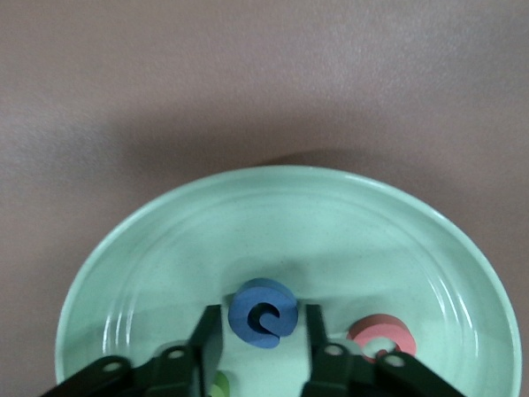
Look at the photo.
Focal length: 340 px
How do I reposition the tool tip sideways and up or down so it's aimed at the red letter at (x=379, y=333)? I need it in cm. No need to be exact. 5 centimeters to the right and 0 centimeters down
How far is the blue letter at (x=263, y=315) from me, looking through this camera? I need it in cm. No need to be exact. 15 centimeters
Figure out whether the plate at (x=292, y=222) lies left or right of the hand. right
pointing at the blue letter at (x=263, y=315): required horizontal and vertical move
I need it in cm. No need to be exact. 0 centimeters to the right and 1 centimeter up
